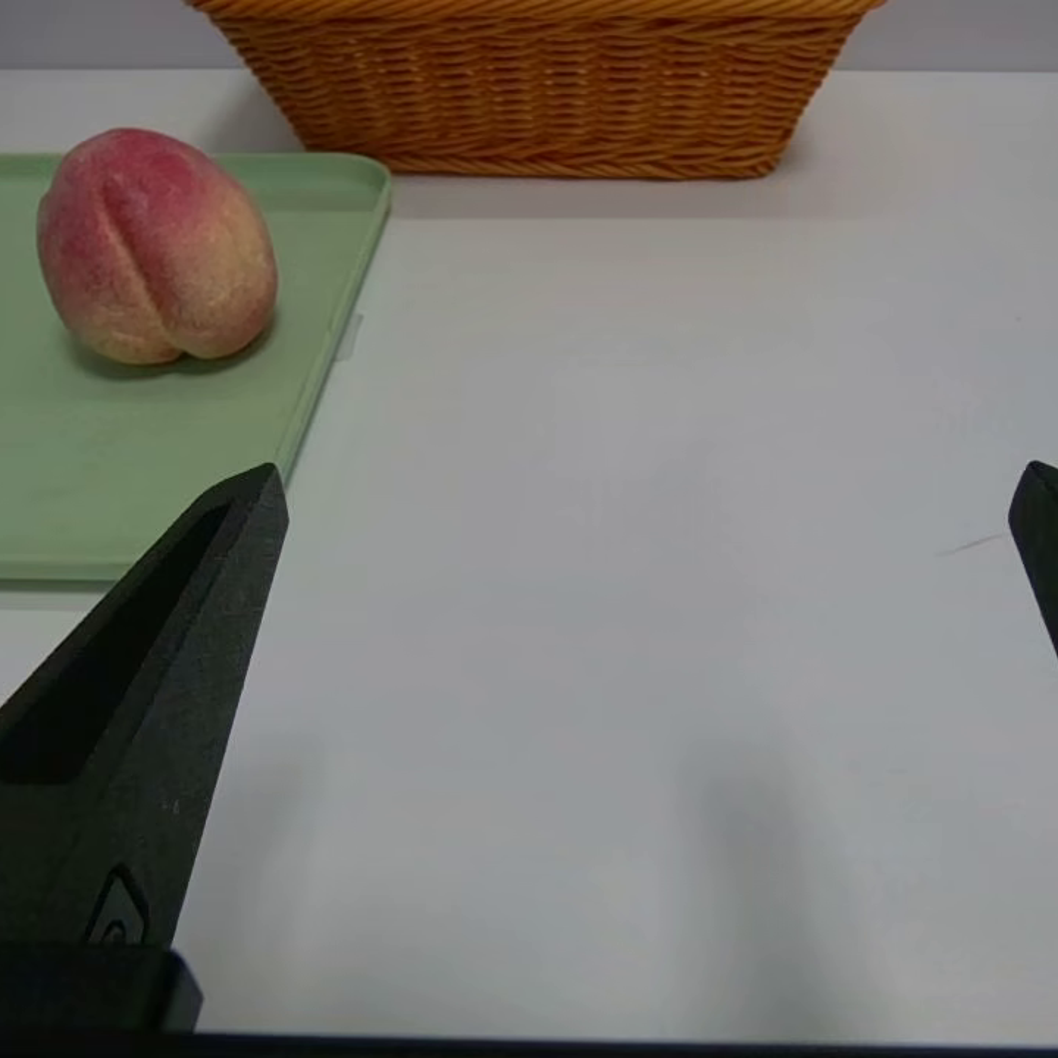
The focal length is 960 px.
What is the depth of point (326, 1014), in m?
0.176
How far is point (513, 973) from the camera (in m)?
0.182
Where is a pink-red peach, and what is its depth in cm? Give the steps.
Pixel: (155, 244)
Edges: (144, 130), (167, 363)
Apparent span = sqrt((167 - 144)^2 + (363 - 130)^2) = 234 px
Physical span ≈ 7.2 cm
Distance = focal length * physical span / apparent span = 960 * 7.2 / 234 = 29.5 cm
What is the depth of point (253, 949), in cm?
18.5
